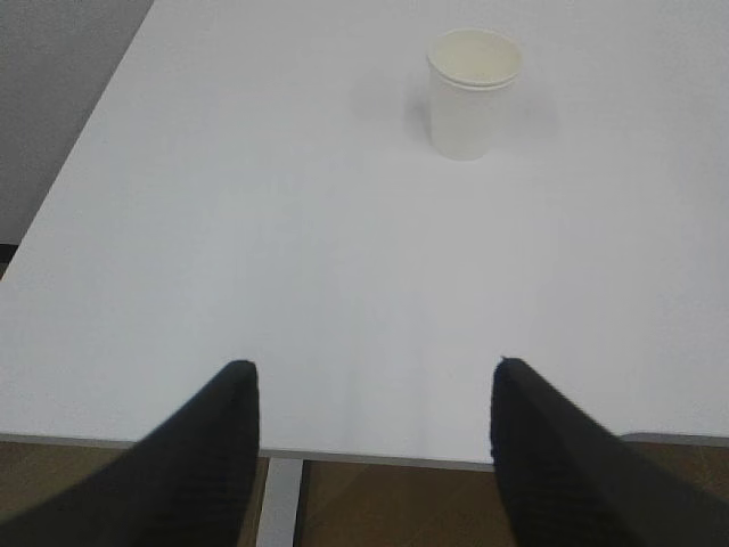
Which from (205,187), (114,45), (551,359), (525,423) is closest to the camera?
(525,423)

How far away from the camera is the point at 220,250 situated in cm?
43.2

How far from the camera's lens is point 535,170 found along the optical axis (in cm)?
48.3

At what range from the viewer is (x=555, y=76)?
0.56 metres

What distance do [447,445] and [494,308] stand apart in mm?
106

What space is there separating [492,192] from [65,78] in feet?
2.24

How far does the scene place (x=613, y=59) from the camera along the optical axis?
580mm

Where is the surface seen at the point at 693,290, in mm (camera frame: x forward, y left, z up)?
(404, -234, -25)

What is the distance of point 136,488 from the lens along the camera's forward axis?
0.07 metres

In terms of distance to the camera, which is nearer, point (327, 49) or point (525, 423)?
point (525, 423)

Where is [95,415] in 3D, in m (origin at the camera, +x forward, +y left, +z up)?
(0.351, 0.167, -0.100)

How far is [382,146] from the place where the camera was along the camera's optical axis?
50.5 cm

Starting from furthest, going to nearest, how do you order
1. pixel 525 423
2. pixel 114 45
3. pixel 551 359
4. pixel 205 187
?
pixel 114 45
pixel 205 187
pixel 551 359
pixel 525 423

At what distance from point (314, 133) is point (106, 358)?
0.26 metres

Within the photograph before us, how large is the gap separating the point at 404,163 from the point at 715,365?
27.5 cm

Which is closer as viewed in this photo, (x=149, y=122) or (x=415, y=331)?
(x=415, y=331)

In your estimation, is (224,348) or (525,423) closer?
(525,423)

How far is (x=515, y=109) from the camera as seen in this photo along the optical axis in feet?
1.75

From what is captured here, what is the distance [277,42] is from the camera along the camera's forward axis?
0.61m

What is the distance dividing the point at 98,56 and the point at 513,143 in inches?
24.57

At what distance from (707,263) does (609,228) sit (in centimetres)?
7.1

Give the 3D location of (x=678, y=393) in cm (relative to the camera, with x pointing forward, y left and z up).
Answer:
(35.6, -19.7, -8.7)

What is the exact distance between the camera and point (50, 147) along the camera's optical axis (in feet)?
3.01
